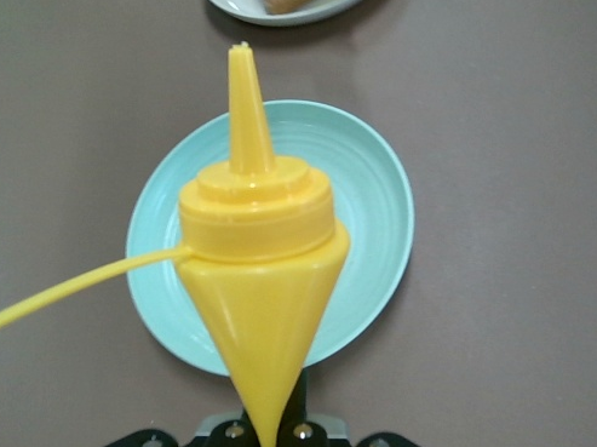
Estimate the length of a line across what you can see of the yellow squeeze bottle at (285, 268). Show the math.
Actual span ≈ 4.0 cm
Edges: (193, 301), (348, 247)
Span in pixels = √((348 - 193)² + (301 - 247)²) = 164 px
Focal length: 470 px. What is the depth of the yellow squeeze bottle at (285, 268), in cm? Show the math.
Distance = focal length · actual span / span in pixels = 470 · 4.0 / 164 = 11.5 cm
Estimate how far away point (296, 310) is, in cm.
11.1
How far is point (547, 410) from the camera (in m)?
0.26
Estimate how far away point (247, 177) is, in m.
0.11
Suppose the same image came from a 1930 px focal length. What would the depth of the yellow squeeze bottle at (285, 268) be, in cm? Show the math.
Distance = focal length · actual span / span in pixels = 1930 · 4.0 / 164 = 47.1 cm
